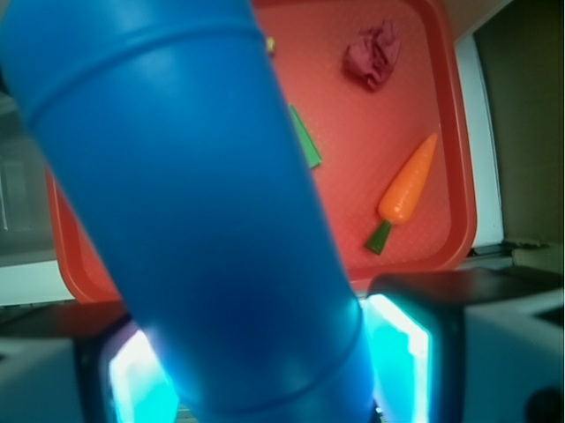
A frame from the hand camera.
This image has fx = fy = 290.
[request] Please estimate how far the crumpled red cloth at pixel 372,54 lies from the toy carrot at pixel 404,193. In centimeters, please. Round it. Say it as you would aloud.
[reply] thirteen centimetres
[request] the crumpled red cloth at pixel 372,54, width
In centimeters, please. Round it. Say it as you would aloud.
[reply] four centimetres
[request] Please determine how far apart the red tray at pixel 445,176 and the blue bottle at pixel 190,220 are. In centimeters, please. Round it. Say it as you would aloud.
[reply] thirty centimetres
